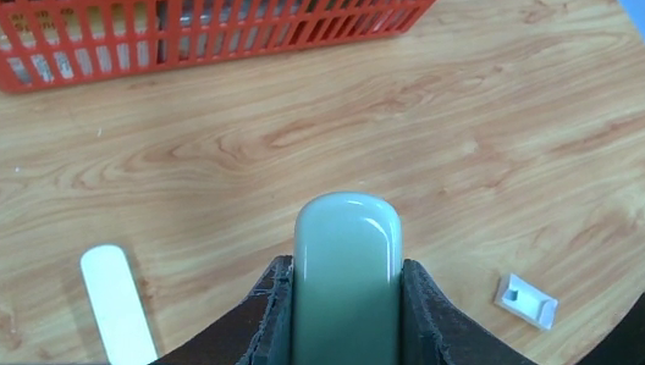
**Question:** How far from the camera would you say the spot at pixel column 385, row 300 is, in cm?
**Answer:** 11.9 centimeters from the camera.

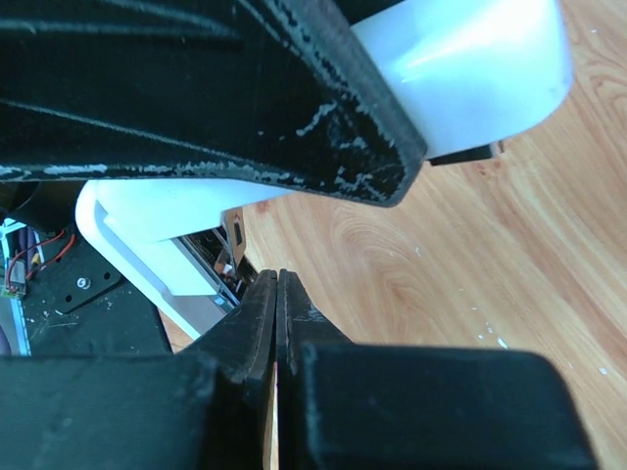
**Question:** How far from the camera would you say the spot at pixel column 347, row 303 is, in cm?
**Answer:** 30.5 centimeters from the camera.

